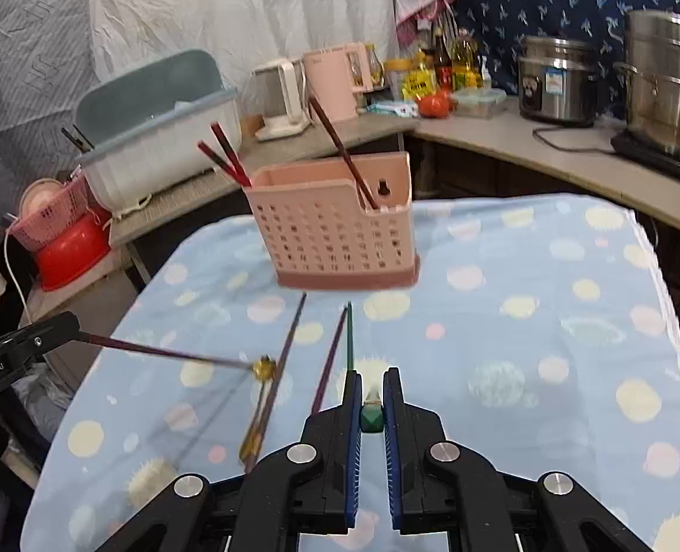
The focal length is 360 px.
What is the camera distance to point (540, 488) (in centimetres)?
5.6

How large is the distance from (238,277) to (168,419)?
0.765ft

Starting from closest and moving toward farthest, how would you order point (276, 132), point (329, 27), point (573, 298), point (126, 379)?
point (573, 298), point (126, 379), point (276, 132), point (329, 27)

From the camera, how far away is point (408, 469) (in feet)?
0.231

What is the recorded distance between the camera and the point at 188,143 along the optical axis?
2.416 feet

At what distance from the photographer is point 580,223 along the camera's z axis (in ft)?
1.423

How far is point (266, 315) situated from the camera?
44.6 centimetres

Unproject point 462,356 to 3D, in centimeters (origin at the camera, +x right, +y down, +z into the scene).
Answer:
(11.6, 7.7, 33.0)

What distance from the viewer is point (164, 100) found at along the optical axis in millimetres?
830

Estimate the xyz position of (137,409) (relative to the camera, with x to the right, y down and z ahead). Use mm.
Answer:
(-239, 151, 358)

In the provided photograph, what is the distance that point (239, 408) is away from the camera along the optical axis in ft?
1.113

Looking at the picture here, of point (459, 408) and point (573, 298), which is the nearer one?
point (459, 408)

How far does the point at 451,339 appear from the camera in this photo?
0.350 meters

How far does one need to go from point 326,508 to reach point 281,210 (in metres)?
0.370

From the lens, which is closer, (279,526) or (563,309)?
(279,526)

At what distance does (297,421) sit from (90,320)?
0.681m

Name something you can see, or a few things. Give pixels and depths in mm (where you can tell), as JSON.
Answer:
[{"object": "maroon chopstick", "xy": [159, 352]}, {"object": "gold spoon", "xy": [261, 398], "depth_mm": 346}]

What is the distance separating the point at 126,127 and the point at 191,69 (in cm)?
23.7
